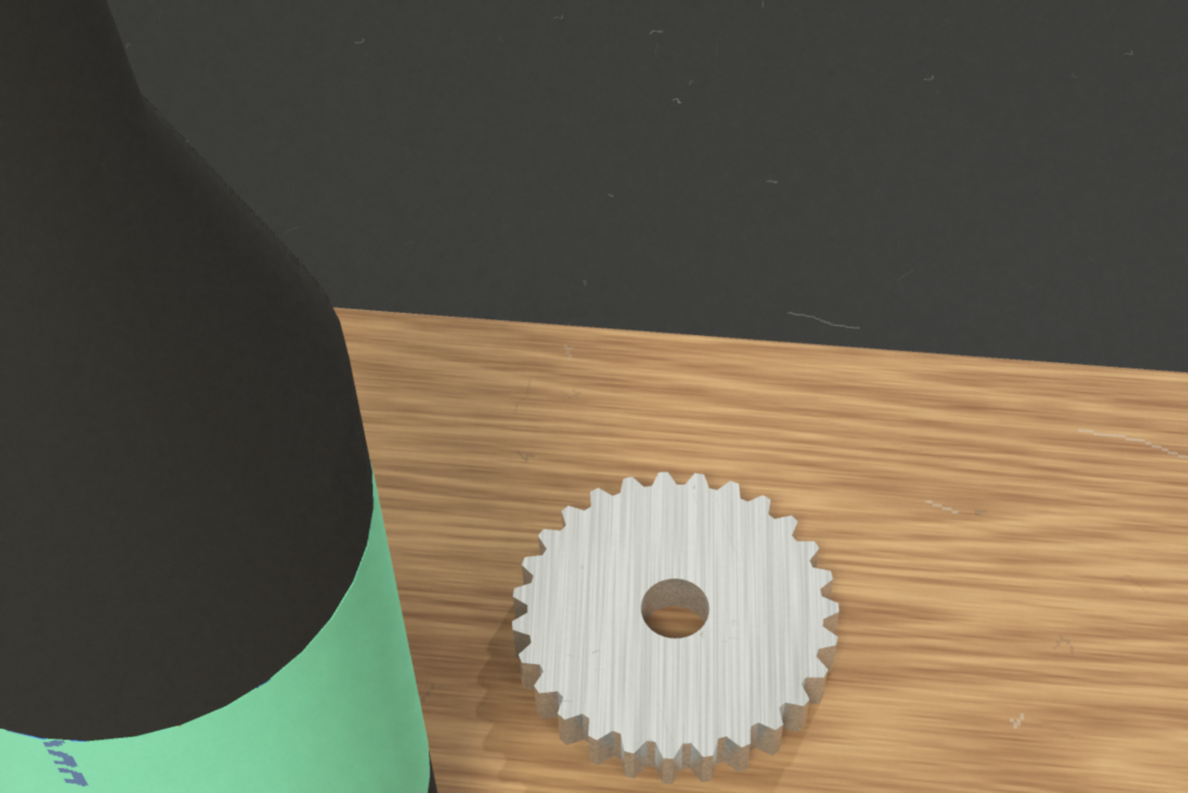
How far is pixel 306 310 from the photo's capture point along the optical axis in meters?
0.21

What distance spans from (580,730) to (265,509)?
0.482 feet

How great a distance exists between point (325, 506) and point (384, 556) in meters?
0.03

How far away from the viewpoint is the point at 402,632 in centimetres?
26.0

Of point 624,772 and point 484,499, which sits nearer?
point 624,772

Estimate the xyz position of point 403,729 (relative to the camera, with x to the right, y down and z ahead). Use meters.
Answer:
(-0.026, 0.046, 0.265)

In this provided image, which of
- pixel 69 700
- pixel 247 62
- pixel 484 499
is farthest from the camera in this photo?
pixel 247 62

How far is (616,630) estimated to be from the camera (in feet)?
1.11

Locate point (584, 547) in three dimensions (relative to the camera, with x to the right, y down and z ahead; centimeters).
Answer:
(-0.2, 2.7, 35.0)

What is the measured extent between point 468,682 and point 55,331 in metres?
0.18

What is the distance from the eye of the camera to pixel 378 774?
0.26 meters

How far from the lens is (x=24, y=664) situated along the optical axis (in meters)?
0.20

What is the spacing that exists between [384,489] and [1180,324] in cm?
89.2

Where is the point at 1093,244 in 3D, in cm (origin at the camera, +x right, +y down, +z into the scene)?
(31.2, -9.5, 120.5)

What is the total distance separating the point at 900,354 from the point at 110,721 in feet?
0.70

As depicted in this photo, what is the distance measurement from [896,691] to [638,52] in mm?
1011

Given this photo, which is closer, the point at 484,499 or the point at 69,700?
the point at 69,700

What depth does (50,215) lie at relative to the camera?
0.17 metres

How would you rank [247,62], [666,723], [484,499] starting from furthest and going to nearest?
[247,62]
[484,499]
[666,723]

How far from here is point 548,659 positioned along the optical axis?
13.25 inches

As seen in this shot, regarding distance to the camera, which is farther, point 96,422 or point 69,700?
point 69,700

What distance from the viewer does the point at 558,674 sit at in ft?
1.10

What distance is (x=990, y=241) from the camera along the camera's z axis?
3.965ft
